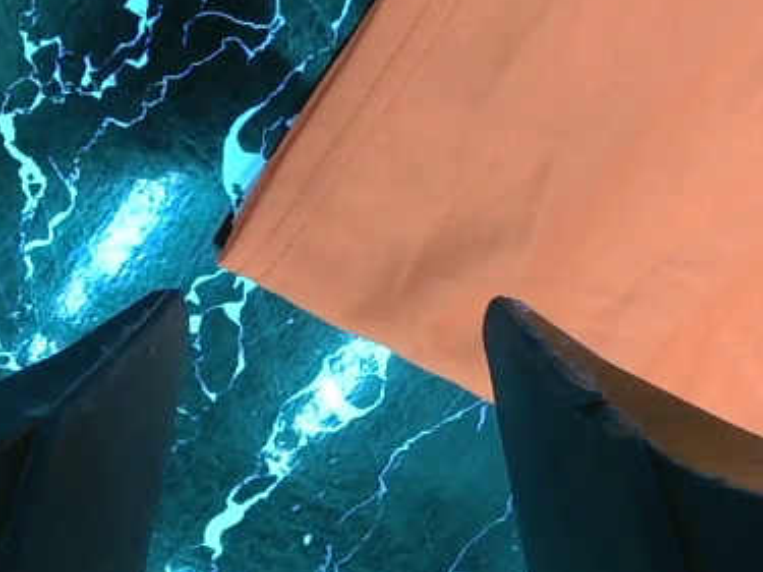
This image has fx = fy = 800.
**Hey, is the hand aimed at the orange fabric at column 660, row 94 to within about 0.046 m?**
no

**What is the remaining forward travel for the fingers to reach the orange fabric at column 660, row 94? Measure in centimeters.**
10.3 cm

